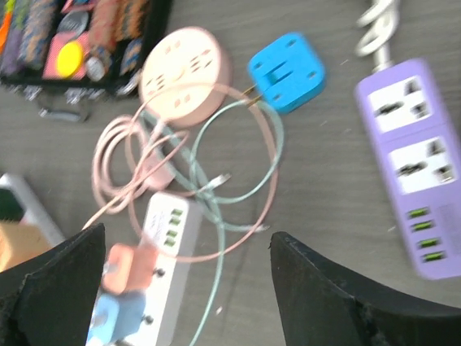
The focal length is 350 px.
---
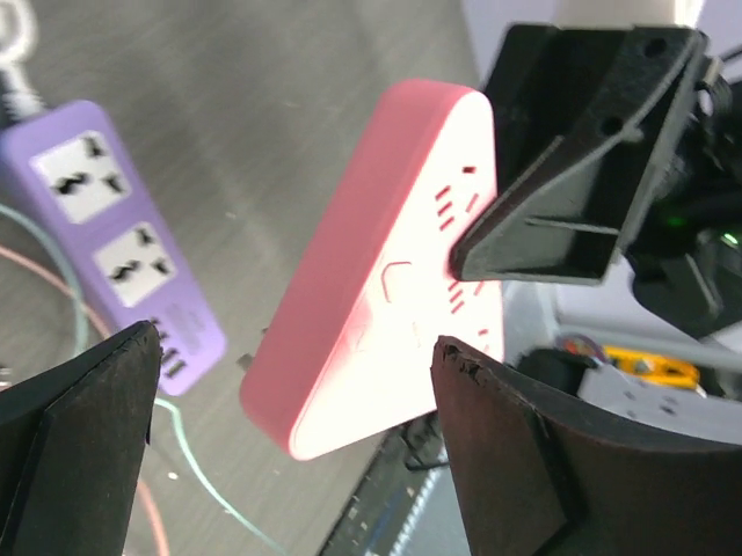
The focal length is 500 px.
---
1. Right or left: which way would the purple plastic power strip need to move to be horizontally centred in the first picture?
Left
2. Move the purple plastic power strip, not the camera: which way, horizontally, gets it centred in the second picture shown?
Right
